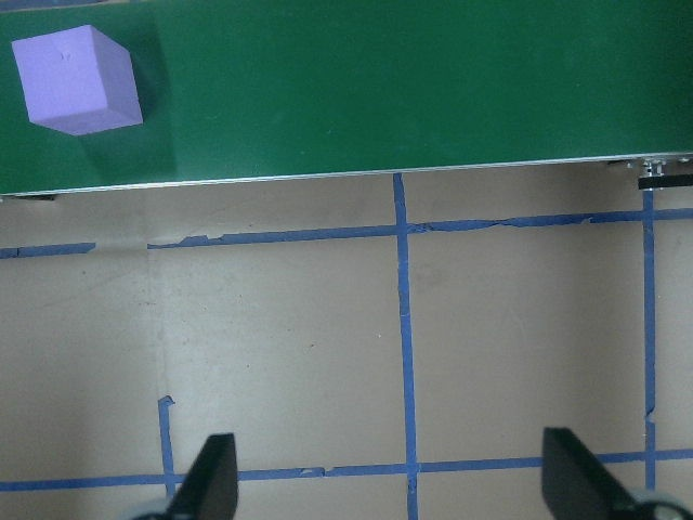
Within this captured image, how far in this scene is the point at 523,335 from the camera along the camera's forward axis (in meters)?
0.498

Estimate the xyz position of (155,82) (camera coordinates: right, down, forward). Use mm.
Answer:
(-158, -143, 404)

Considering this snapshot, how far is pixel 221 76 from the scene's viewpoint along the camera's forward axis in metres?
0.404

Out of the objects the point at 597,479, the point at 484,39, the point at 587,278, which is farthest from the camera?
the point at 587,278

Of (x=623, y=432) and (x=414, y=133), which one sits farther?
(x=623, y=432)

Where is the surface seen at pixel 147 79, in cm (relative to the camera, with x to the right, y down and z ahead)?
(-16.4, -14.5, 40.4)

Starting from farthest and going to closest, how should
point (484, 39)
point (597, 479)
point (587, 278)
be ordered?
point (587, 278) > point (484, 39) > point (597, 479)

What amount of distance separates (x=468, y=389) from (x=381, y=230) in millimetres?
182

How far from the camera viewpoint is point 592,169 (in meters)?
0.485

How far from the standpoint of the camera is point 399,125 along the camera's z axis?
40.8 cm

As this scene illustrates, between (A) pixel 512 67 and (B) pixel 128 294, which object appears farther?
(B) pixel 128 294

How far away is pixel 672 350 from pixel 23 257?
2.151 feet

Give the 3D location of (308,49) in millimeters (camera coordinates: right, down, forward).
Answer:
(-34, -169, 403)

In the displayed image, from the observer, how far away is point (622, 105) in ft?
1.333

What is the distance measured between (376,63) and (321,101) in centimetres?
5.4

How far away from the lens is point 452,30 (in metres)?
0.403

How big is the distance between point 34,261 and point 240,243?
210 millimetres

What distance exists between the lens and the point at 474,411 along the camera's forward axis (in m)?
0.505

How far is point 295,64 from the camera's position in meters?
0.404

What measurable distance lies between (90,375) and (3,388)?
3.64 inches

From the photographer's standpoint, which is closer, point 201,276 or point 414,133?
point 414,133

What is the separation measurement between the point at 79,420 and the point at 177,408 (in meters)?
0.102

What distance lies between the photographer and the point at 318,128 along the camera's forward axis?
40.7 centimetres
